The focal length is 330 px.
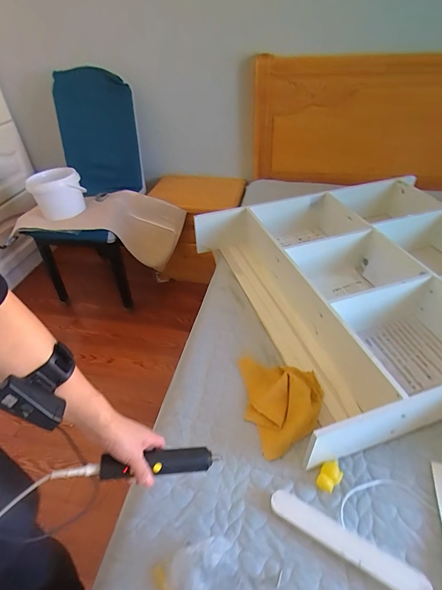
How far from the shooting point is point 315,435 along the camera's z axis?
0.550 meters

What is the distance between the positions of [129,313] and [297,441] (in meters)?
1.132

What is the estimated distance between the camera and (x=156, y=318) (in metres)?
1.560

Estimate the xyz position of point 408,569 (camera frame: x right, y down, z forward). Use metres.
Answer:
(0.283, 0.414, 0.504)

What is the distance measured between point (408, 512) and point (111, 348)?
1.180m

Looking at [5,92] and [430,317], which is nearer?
[430,317]

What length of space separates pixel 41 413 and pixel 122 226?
1215mm

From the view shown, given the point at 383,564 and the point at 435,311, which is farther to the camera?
the point at 435,311

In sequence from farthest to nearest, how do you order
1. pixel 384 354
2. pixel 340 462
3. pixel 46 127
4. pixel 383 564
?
1. pixel 46 127
2. pixel 384 354
3. pixel 340 462
4. pixel 383 564

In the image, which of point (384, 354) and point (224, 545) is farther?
point (384, 354)

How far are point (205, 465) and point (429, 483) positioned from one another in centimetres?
43.3

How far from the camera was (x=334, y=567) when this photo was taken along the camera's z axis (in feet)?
1.731

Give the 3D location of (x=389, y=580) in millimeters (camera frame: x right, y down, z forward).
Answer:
(251, 426, 498)

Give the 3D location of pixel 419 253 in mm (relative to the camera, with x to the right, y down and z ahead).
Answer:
(679, -143, 1142)

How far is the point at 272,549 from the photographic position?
55.0 centimetres

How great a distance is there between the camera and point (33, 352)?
36.8cm

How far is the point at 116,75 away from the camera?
1.348m

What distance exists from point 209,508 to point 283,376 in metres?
0.294

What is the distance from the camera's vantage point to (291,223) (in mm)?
1265

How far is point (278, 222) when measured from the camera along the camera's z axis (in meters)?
1.288

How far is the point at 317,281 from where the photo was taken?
3.405 ft

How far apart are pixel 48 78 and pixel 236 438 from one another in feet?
5.551

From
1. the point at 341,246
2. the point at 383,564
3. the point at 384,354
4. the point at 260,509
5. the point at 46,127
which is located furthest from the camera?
the point at 46,127
